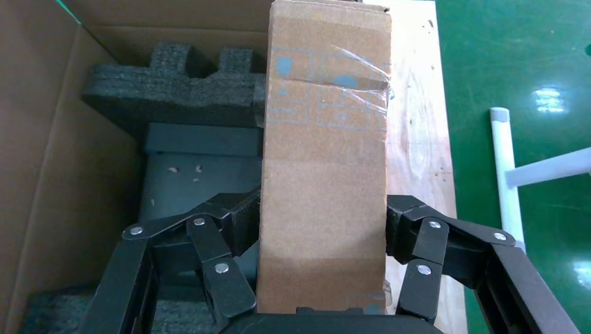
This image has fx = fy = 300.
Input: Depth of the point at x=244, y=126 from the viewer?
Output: Around 43 centimetres.
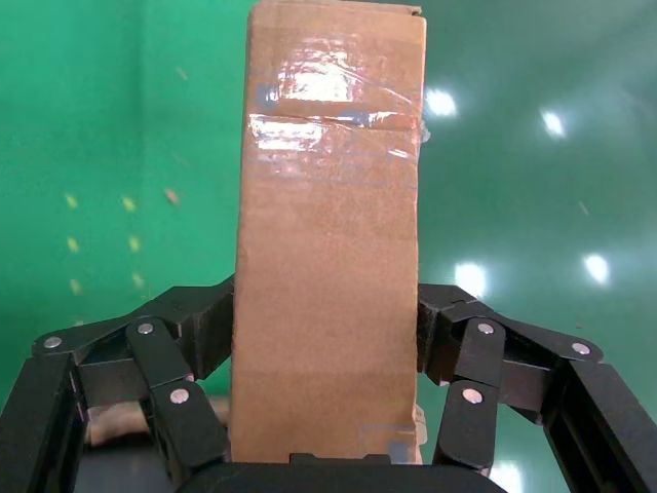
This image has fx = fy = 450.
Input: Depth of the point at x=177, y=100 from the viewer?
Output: Around 63 centimetres.
